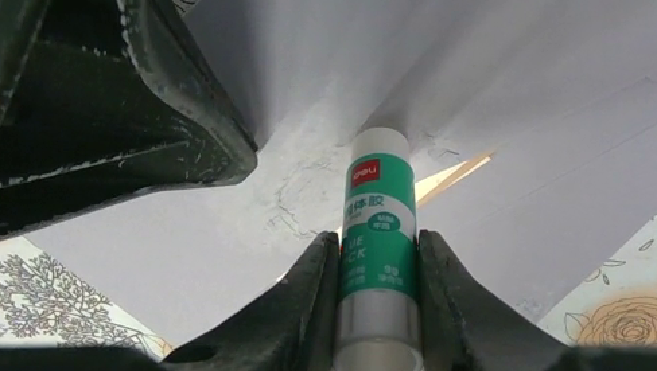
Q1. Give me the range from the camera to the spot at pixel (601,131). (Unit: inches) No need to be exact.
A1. 7 inches

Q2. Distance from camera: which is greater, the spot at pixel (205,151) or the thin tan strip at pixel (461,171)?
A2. the thin tan strip at pixel (461,171)

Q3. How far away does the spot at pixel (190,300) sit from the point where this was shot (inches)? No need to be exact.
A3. 9 inches

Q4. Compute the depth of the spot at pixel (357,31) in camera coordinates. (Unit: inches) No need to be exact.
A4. 6 inches

